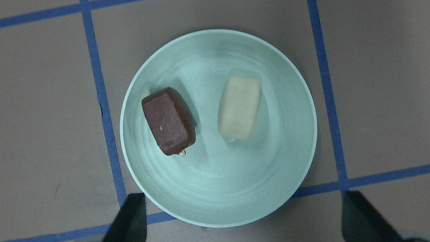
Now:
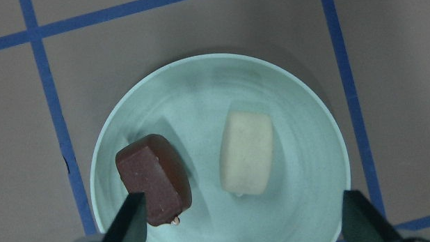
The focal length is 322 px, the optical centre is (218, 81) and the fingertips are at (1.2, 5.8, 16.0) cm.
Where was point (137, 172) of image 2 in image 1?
[157, 112]
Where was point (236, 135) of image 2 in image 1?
[232, 90]
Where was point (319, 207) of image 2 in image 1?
[292, 157]
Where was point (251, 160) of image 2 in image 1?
[241, 109]
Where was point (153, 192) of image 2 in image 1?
[168, 128]
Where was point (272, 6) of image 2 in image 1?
out of view
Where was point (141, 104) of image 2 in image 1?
[162, 65]
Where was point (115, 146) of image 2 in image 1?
[140, 95]
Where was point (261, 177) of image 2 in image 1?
[248, 123]
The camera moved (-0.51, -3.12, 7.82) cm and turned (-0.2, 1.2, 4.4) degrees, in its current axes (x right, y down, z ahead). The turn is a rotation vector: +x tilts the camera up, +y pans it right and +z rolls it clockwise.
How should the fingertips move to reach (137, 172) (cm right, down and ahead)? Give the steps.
In image 1: (157, 112)
Lens distortion: small
Corrected for the turn = (157, 112) rotated by (0.2, -1.2, -4.4) degrees = (153, 116)
Parallax in y = 116 − 172 = -56 px
Pixels from centre = 116 − 81 = 35 px
Depth = (focal length × move down − pixels from centre × move ahead) / parallax = (322 × (-3.12) − 35 × 7.82) / (-56) = (-1004.64 − 273.7) / (-56) = -1278.34 / (-56) = 22.8 cm
Right of the camera = (x − centre x) × depth / focal length = (137 − 218) × 22.8 / 322 = -5.7 cm
Down from the camera = (y − centre y) × depth / focal length = (172 − 81) × 22.8 / 322 = 6.4 cm
From the fingertips = (right, down, depth) − fingertips = (-5.7, 6.4, 22.8) − (1.2, 5.8, 16.0) = (-6.9, 0.6, 6.8) cm
Would the fingertips close on that exact spot? no
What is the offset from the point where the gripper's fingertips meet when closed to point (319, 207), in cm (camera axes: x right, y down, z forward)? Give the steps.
In image 1: (292, 157)
Lens distortion: small
Corrected for the turn = (292, 157) rotated by (0.2, -1.2, -4.4) degrees = (290, 150)
Parallax in y = 150 − 207 = -57 px
Pixels from centre = 150 − 81 = 69 px
Depth = (focal length × move down − pixels from centre × move ahead) / parallax = (322 × (-3.12) − 69 × 7.82) / (-57) = (-1004.64 − 539.58) / (-57) = -1544.22 / (-57) = 27.1 cm
Right of the camera = (x − centre x) × depth / focal length = (319 − 218) × 27.1 / 322 = 8.5 cm
Down from the camera = (y − centre y) × depth / focal length = (207 − 81) × 27.1 / 322 = 10.6 cm
From the fingertips = (right, down, depth) − fingertips = (8.5, 10.6, 27.1) − (1.2, 5.8, 16.0) = (7.3, 4.8, 11.1) cm
Would the fingertips close on that exact spot? no
